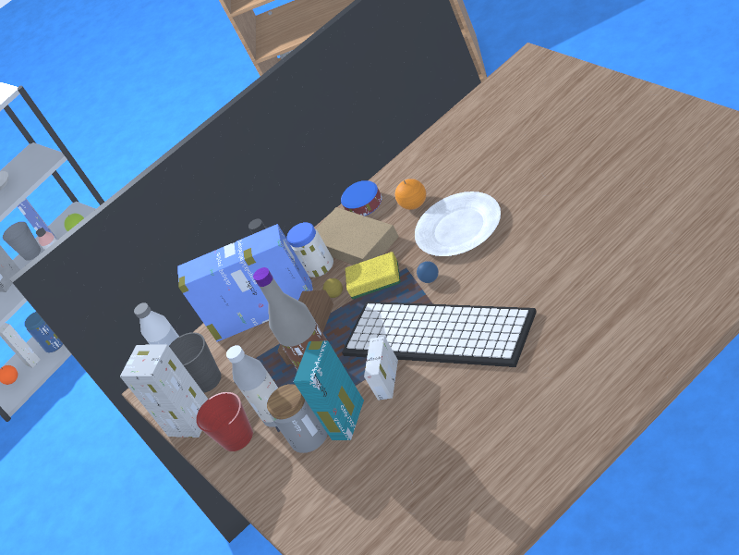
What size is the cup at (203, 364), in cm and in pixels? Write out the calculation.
Actual span ≈ 11.9 cm
Opposite edges: (182, 335), (217, 384)
Span in pixels = √((217 − 182)² + (384 − 335)²) = 60 px
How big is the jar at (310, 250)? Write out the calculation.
Actual span ≈ 11.7 cm
Opposite edges: (296, 225), (324, 273)
Span in pixels = √((324 − 296)² + (273 − 225)²) = 56 px
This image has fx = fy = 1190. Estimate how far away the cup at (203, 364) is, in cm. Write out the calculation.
Distance from the camera = focal length × actual span / span in pixels = 1190 × 11.9 / 60 = 236.0 cm
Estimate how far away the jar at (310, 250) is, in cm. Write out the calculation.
Distance from the camera = focal length × actual span / span in pixels = 1190 × 11.7 / 56 = 248.6 cm
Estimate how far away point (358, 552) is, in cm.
194.8
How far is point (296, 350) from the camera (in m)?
2.131
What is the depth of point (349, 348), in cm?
226.6
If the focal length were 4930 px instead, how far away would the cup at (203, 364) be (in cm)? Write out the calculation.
Distance from the camera = focal length × actual span / span in pixels = 4930 × 11.9 / 60 = 977.8 cm
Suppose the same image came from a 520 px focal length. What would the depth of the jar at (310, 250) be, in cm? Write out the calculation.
Distance from the camera = focal length × actual span / span in pixels = 520 × 11.7 / 56 = 108.6 cm
